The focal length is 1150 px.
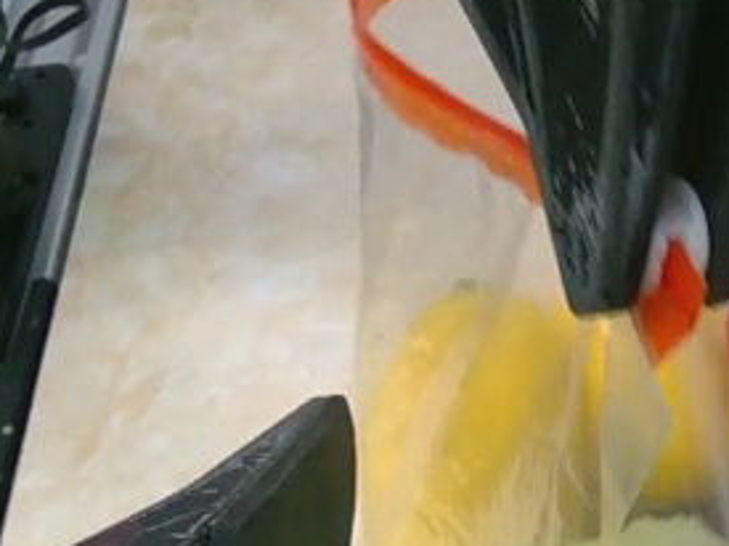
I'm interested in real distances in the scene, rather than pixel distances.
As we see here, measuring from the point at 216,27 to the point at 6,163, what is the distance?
153 millimetres

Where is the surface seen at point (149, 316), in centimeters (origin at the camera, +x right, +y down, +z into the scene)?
(-8.9, 1.9, 52.6)

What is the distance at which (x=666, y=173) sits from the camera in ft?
0.432

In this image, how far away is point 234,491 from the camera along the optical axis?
0.113 meters

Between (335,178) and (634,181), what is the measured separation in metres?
0.435

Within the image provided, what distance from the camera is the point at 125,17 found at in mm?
690

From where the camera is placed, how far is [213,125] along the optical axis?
60.7 centimetres

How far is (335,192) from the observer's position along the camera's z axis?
1.818 feet

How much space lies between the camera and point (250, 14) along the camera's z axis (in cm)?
66.8

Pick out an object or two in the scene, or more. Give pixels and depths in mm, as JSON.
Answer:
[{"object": "small white slider", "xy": [677, 218], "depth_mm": 137}]

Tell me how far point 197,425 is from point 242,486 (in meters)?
0.371

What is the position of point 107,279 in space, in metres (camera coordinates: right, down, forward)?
(-0.111, 0.003, 0.547)

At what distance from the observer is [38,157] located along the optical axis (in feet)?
1.977

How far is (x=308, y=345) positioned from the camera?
1.625 feet
